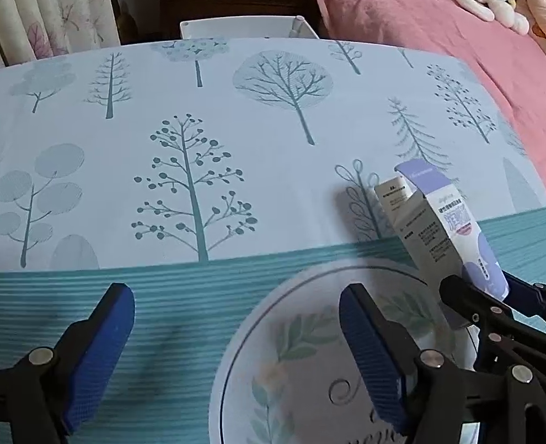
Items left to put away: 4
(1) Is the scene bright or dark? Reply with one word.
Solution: Bright
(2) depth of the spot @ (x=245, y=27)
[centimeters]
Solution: Roughly 76.6 centimeters.
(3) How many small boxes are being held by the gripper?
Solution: Just one
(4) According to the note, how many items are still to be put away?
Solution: 4 items
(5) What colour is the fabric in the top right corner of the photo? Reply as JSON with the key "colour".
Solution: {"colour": "pink"}
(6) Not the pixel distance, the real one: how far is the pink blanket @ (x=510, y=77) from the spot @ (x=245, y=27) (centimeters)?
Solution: approx 74.1 centimeters
